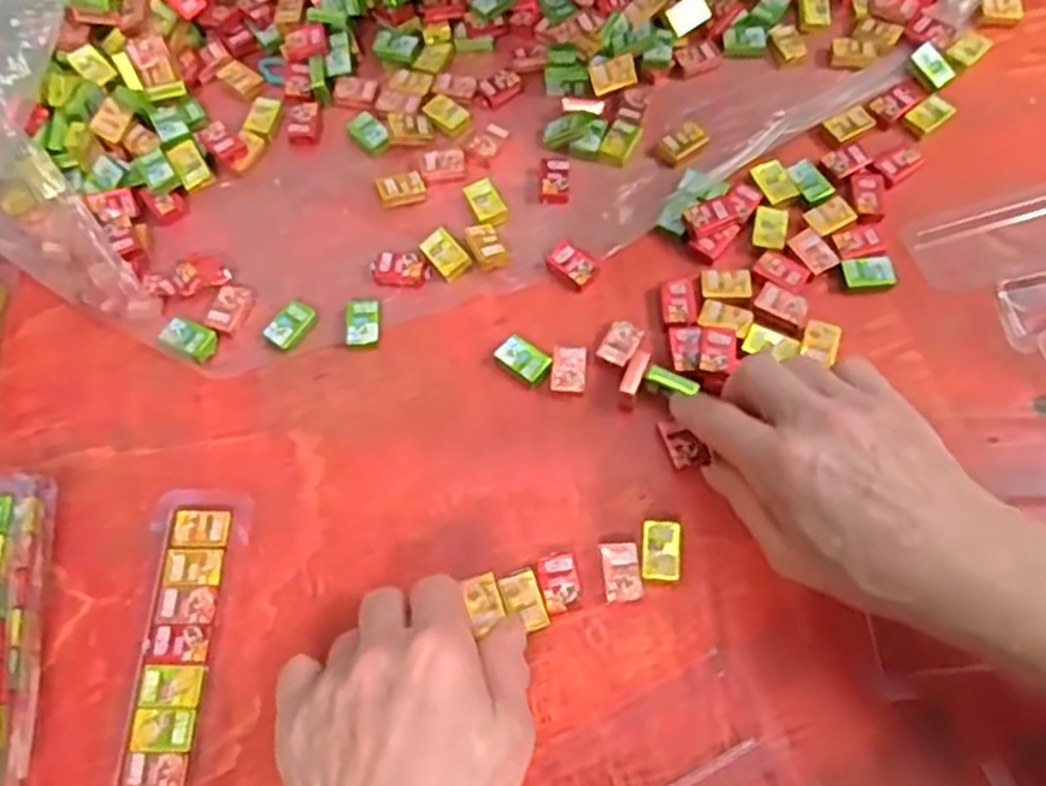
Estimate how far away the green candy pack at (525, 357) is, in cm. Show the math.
Edge pixels: (501, 342), (546, 376)
Actual size ≈ 2.8 cm
Apparent size = sqrt((546 - 501)^2 + (376 - 342)^2) = 56 px
Focal length ≈ 830 px
Distance from the camera = focal length * actual size / apparent size = 830 * 2.8 / 56 = 41.5 cm
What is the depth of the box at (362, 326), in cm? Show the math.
Edge pixels: (362, 298), (362, 347)
Actual size ≈ 2.5 cm
Apparent size = 347 - 298 = 49 px
Distance from the camera = focal length * actual size / apparent size = 830 * 2.5 / 49 = 42.3 cm
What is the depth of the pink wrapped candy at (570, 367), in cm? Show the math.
Edge pixels: (568, 346), (568, 393)
Actual size ≈ 2.3 cm
Apparent size = 393 - 346 = 47 px
Distance from the camera = focal length * actual size / apparent size = 830 * 2.3 / 47 = 40.6 cm
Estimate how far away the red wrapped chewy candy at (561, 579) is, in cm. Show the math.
Edge pixels: (551, 553), (567, 610)
Actual size ≈ 2.6 cm
Apparent size = sqrt((567 - 551)^2 + (610 - 553)^2) = 59 px
Distance from the camera = focal length * actual size / apparent size = 830 * 2.6 / 59 = 36.6 cm
